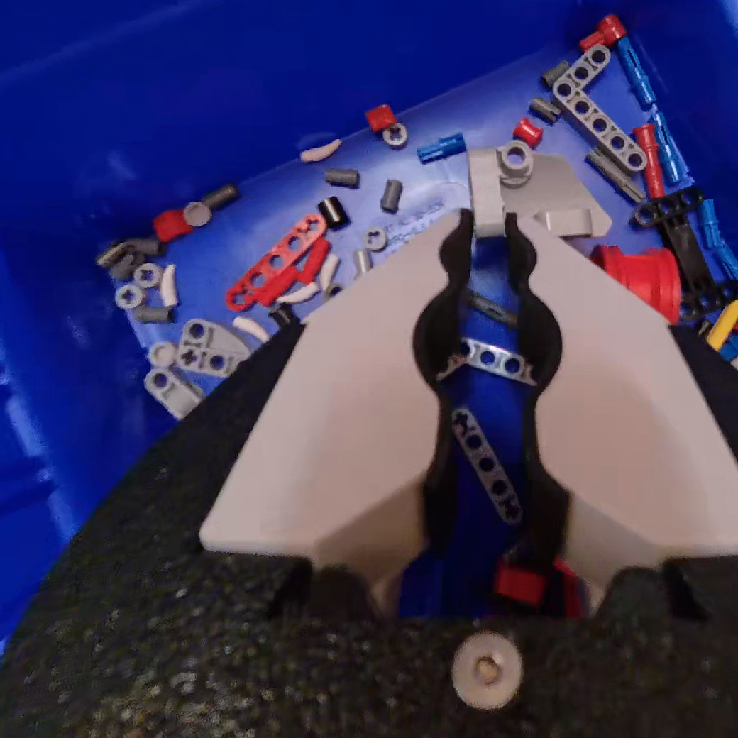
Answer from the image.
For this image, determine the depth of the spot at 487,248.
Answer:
Somewhere near 178 mm.
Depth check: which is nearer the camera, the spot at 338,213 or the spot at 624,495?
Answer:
The spot at 624,495 is the nearer one.
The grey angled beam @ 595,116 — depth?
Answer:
It's about 161 mm away.
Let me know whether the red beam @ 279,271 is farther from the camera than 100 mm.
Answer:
Yes.
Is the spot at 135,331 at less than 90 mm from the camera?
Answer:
No.
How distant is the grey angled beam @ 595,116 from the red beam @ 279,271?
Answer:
Around 112 mm, point to point.
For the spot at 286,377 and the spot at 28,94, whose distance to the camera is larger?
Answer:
the spot at 28,94
